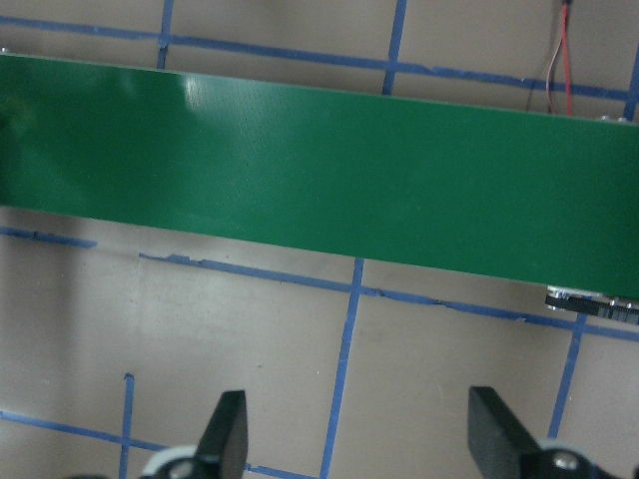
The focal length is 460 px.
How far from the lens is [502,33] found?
0.45 m

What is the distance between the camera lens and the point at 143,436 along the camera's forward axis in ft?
1.82

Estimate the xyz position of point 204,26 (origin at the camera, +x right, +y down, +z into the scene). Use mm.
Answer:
(-127, -219, 481)

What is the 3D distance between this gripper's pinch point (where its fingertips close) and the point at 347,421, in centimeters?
39.3

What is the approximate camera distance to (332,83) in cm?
47.4

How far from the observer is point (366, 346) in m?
0.51

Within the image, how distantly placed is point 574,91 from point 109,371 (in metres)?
0.59

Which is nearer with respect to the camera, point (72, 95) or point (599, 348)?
point (72, 95)

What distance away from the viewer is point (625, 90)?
0.44 meters

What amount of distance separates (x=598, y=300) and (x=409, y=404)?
0.22 meters

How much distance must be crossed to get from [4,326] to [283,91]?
1.474 feet

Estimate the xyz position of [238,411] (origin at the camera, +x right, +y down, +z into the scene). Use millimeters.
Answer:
(-25, 51, 134)

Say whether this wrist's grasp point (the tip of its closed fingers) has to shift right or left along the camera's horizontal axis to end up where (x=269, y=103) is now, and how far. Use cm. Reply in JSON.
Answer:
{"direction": "left", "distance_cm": 6.2}

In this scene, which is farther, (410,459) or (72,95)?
(410,459)

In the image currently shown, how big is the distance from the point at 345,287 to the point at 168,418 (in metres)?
0.27

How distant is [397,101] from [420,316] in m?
0.23

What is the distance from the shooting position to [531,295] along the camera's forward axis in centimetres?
48.1

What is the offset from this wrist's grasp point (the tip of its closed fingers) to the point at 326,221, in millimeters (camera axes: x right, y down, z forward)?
(-10, -74, 262)

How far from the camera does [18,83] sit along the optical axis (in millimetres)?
440

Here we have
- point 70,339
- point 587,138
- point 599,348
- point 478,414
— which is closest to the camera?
point 478,414

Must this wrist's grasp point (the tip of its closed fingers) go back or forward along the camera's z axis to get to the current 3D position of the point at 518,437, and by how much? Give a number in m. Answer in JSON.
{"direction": "back", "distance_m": 0.041}

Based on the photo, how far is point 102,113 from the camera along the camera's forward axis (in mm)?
435

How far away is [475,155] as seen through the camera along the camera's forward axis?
401mm

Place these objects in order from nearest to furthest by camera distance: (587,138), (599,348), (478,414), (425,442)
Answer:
1. (478,414)
2. (587,138)
3. (599,348)
4. (425,442)

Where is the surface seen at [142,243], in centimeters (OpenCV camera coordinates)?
(-20.8, 0.9, 52.2)

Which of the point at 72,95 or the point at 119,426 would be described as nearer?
the point at 72,95

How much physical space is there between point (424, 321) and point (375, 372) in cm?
7.9
